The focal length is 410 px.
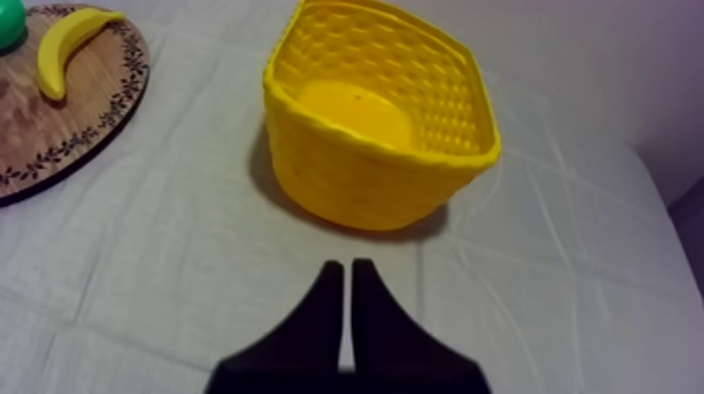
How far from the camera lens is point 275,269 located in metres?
0.281

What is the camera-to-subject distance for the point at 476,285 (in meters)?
0.339

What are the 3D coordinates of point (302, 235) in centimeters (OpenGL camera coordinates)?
(-4.7, -2.8, -30.8)

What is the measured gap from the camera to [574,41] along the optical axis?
0.594 metres

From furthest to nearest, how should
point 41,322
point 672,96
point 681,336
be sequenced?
point 672,96 > point 681,336 > point 41,322

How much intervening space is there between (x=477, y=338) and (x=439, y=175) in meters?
0.143

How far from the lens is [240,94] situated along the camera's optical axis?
0.380 metres

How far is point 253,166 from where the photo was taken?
332mm

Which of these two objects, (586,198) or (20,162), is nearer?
(20,162)

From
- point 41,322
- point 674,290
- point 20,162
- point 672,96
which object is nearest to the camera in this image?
point 41,322

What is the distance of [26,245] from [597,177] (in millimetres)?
699

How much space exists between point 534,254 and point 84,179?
1.381 ft

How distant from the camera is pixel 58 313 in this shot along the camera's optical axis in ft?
0.647

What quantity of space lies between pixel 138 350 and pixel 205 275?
0.233 ft

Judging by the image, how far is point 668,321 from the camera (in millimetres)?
422

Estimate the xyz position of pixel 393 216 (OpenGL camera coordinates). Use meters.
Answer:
(0.022, -0.013, -0.302)

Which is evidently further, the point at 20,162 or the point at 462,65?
the point at 462,65

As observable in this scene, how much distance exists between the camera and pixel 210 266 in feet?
0.863

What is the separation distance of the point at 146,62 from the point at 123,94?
5.1cm

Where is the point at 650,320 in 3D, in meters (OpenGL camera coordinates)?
(0.361, -0.153, -0.405)

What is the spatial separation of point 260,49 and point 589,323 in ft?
1.546

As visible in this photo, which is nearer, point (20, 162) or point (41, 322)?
point (41, 322)

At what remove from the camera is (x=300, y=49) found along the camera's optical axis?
1.213 feet
